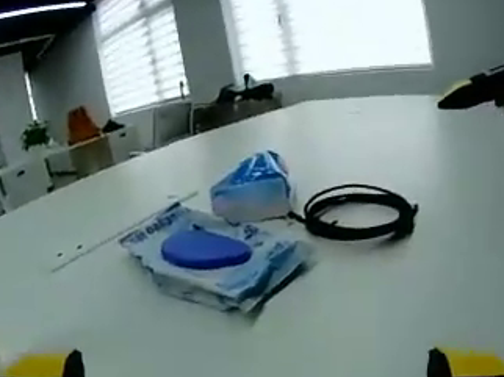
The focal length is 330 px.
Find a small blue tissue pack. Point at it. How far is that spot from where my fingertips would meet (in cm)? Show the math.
Where the fingertips would meet: at (257, 327), depth ≈ 12.4 cm
Small blue tissue pack: at (254, 193), depth ≈ 42.8 cm
Ahead = object depth − fingertip depth = 42.8 − 12.4 = 30.4 cm
Right of the fingertips ≈ -1.0 cm
Down from the fingertips ≈ -5.8 cm
Straight-line distance = √(ahead² + right² + down²) = √(30.4² + (-1.0)² + (-5.8)²) = 31.0 cm
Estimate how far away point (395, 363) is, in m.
0.18
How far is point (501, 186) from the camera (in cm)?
38.4
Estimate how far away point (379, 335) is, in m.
0.21
